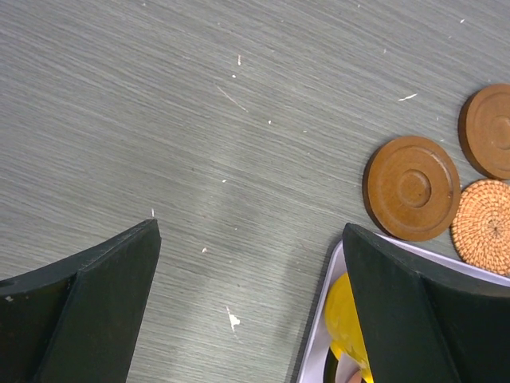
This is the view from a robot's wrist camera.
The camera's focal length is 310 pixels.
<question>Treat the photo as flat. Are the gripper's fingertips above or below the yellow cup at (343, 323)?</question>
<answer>Above.</answer>
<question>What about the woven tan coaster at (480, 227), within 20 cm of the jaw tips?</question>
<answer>No.</answer>
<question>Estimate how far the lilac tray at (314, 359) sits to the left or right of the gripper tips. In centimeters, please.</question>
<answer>5.7 cm right.</answer>
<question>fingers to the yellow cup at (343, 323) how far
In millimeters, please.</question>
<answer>154 mm.</answer>
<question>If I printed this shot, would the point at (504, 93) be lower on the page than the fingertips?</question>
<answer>No.</answer>
